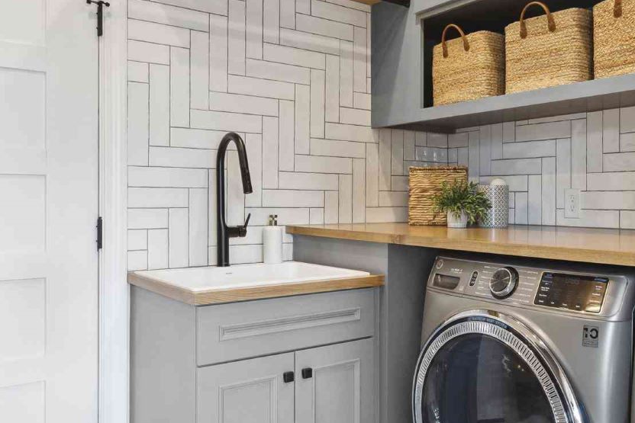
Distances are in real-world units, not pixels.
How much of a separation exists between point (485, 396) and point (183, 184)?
1320mm

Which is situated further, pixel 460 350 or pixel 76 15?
pixel 76 15

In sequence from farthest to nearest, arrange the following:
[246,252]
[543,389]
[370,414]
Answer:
[246,252] > [370,414] > [543,389]

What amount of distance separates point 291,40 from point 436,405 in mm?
1566

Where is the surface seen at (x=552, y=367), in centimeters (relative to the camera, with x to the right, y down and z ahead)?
(57, 38, 145)

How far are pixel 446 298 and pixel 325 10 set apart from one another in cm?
147

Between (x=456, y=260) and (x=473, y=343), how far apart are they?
0.26 metres

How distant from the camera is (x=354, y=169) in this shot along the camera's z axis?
278 cm

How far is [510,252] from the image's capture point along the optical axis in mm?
1642

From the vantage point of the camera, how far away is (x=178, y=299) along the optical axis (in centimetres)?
187

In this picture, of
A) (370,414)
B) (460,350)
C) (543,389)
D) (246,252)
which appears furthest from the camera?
(246,252)

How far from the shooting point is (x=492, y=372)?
1667 mm

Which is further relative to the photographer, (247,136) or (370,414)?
(247,136)

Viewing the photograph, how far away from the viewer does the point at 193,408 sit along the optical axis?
177 cm

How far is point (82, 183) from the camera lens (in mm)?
2240

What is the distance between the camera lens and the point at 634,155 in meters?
2.14

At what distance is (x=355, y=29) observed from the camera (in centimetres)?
279

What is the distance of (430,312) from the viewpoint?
6.06 feet

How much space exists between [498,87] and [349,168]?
76 cm

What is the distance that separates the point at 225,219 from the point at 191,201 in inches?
5.8

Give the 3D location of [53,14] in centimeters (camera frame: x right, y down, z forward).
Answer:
(-85, -65, 220)

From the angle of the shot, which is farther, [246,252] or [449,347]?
[246,252]

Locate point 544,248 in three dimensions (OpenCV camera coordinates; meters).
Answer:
(0.58, 0.10, 1.54)
